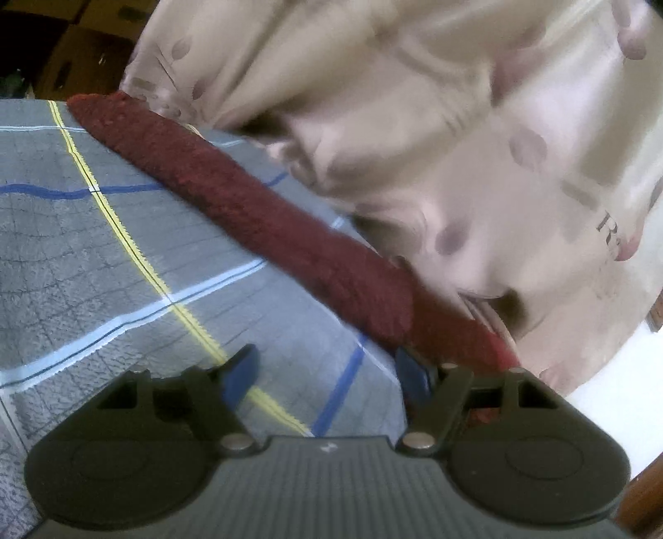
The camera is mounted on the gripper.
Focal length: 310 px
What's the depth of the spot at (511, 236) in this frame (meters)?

0.447 m

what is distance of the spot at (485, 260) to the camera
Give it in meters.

0.469 m

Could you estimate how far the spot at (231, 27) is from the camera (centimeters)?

51.8 cm

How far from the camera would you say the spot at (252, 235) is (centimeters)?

24.2 cm

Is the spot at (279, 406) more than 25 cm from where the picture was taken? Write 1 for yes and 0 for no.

0

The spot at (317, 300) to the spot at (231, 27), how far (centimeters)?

69.1 cm

